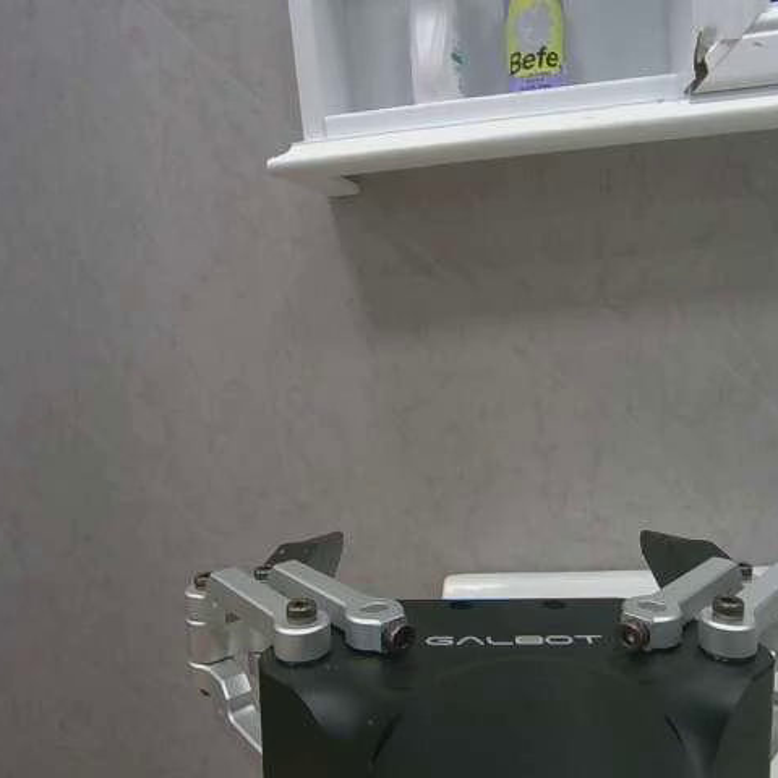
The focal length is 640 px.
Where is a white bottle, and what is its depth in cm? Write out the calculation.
Position in the image: (436, 52)
Opposite edges: (410, 51), (462, 51)
Span in the image = 462 − 410 = 52 px
True span ≈ 3.9 cm
Depth = focal length × true span ÷ span in the image = 640 × 3.9 ÷ 52 = 48.0 cm
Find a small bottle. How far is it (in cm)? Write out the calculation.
Position in the image: (534, 31)
Opposite edges: (508, 46), (564, 43)
Span in the image = √((564 − 508)² + (46 − 43)²) = 56 px
True span ≈ 4.2 cm
Depth = focal length × true span ÷ span in the image = 640 × 4.2 ÷ 56 = 48.0 cm
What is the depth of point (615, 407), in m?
0.572
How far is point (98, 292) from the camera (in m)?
0.621
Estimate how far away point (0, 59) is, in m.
0.594
